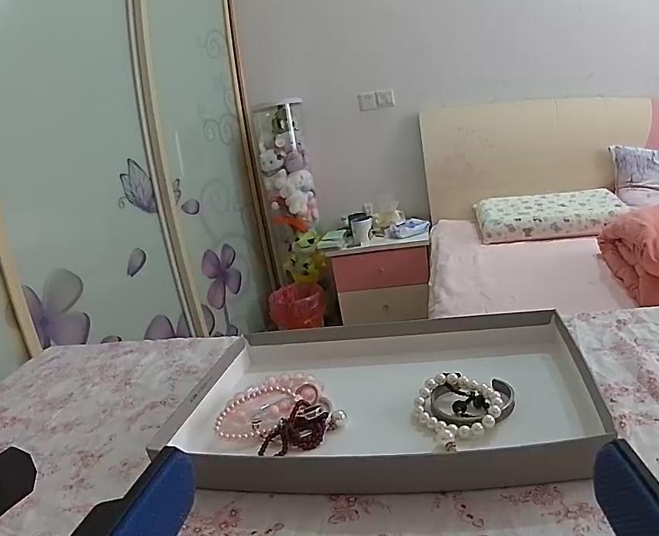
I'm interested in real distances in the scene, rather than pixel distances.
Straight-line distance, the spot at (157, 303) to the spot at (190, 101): 0.9 m.
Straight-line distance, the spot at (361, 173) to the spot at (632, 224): 1.5 m.
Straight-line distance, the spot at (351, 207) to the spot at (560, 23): 1.5 m.
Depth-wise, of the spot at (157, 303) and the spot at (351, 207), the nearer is the spot at (157, 303).
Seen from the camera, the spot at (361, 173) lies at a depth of 2.4 m.
